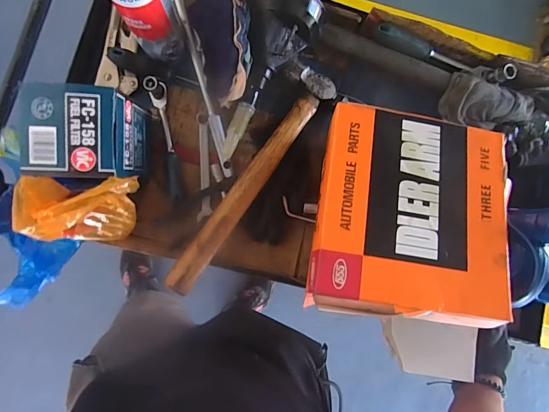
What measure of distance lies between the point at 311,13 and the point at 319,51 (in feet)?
0.317

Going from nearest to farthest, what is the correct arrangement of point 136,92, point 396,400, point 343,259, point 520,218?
point 343,259
point 520,218
point 136,92
point 396,400

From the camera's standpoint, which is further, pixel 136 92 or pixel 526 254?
pixel 136 92

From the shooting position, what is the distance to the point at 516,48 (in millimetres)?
1460

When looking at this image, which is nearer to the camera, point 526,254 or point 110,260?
point 526,254

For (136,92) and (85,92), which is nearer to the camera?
(85,92)

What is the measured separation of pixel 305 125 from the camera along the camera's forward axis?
1.832 feet

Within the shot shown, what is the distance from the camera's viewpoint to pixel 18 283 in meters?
0.450

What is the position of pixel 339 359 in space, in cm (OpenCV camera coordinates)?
(25.1, 59.5, 139.6)

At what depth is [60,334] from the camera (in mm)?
1325

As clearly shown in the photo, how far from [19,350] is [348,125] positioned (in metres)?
1.413

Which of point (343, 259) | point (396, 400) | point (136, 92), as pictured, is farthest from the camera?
point (396, 400)

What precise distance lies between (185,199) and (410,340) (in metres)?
0.370

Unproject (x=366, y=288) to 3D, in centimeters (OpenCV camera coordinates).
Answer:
(9.8, 8.8, 38.3)

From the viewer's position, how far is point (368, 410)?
4.395 feet

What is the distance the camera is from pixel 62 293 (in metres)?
1.312

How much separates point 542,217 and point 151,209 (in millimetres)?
520

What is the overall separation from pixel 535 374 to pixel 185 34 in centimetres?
175.5

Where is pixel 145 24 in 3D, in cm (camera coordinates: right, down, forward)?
(-16.2, -22.9, 45.0)

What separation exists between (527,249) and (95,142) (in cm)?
51.7

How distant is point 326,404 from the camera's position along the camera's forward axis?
51.4 centimetres

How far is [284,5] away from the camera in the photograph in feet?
1.579

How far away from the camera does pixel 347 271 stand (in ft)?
1.266
